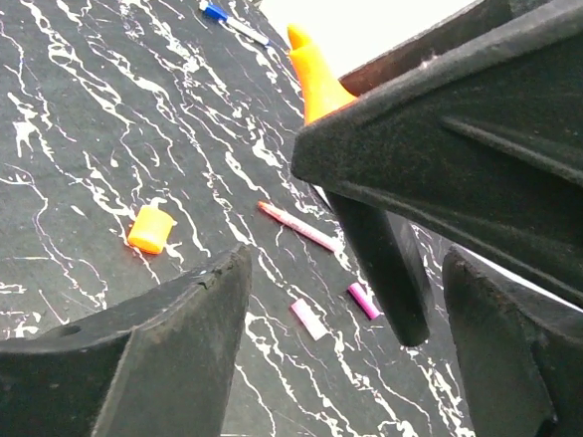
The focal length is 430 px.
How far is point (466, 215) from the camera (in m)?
0.093
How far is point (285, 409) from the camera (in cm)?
32.8
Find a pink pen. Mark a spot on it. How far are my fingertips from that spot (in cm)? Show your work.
Where the fingertips would meet: pixel (345, 253), depth ≈ 14.9 cm
Pink pen: pixel (355, 288), depth ≈ 45.1 cm
Ahead = object depth - fingertip depth = 45.1 - 14.9 = 30.2 cm
Right of the fingertips ≈ 0.6 cm
Down from the fingertips ≈ 7.2 cm
Total distance = √(ahead² + right² + down²) = √(30.2² + 0.6² + 7.2²) = 31.1 cm
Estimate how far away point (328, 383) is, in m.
0.368
